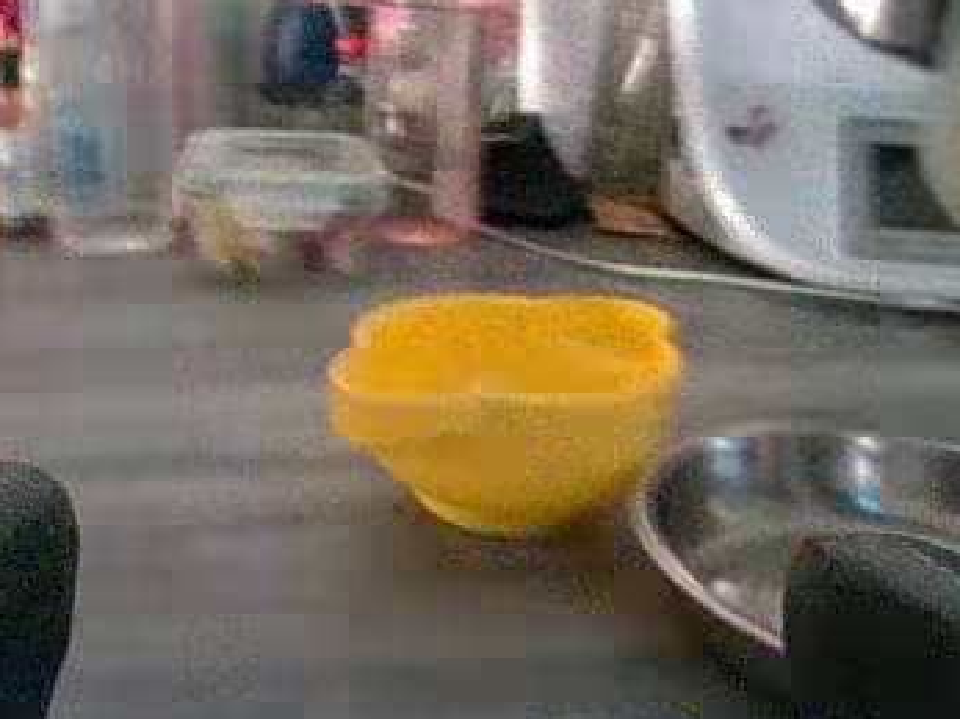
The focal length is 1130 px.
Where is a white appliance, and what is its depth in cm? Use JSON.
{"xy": [795, 161], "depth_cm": 60.8}
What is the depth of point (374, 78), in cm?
67.3
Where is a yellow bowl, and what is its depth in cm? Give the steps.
Position in the image: (518, 410)
Edge pixels: (333, 416), (670, 416)
Size in pixels = 670 - 333 = 337 px
Real size ≈ 9.9 cm
Distance = focal length * real size / size in pixels = 1130 * 9.9 / 337 = 33.2 cm
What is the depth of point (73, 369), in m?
0.48
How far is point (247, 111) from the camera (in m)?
0.80
